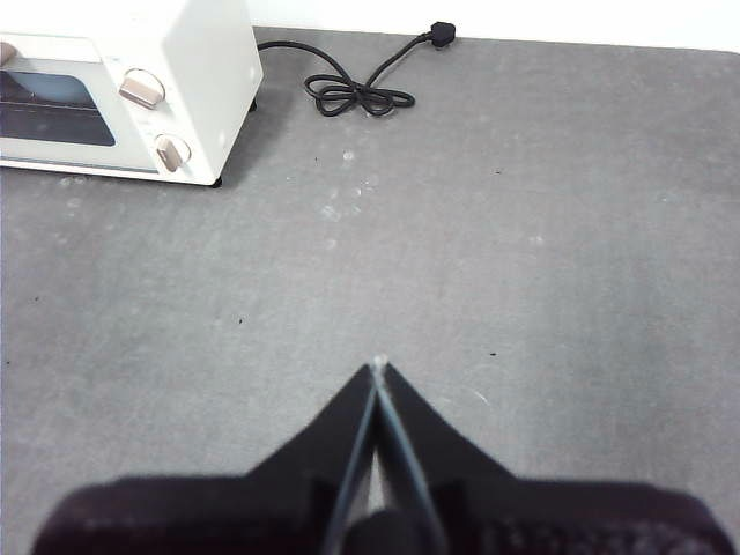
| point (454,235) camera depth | 0.58 m. |
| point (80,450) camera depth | 0.45 m. |
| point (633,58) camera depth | 0.76 m. |
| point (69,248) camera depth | 0.57 m. |
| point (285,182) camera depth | 0.63 m. |
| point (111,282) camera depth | 0.54 m. |
